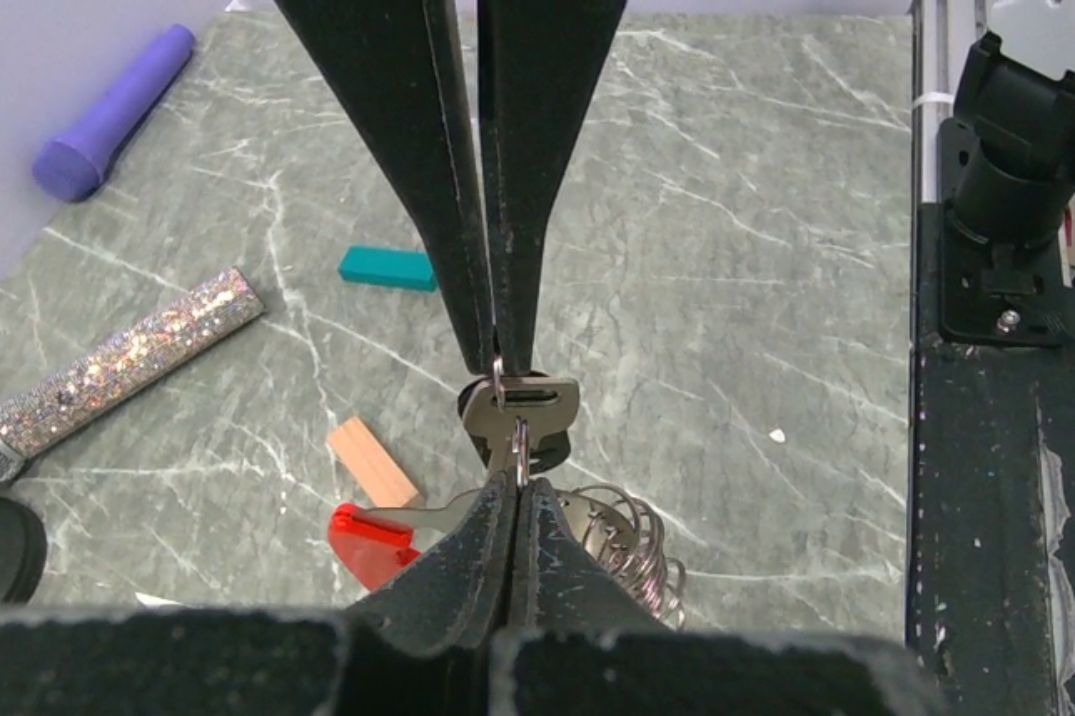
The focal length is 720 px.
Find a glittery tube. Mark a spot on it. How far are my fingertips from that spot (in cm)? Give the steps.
Where the fingertips would meet: pixel (524, 489), depth ≈ 14.9 cm
Glittery tube: pixel (146, 351), depth ≈ 49.3 cm
Ahead = object depth - fingertip depth = 49.3 - 14.9 = 34.4 cm
Right of the fingertips ≈ -27.5 cm
Down from the fingertips ≈ -5.4 cm
Total distance = √(ahead² + right² + down²) = √(34.4² + (-27.5)² + (-5.4)²) = 44.4 cm
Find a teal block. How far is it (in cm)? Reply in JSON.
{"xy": [371, 266], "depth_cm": 53.2}
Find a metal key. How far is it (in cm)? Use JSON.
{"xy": [538, 399], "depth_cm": 14.8}
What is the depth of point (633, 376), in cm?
46.4
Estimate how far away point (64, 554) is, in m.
0.455
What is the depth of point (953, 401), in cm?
42.0
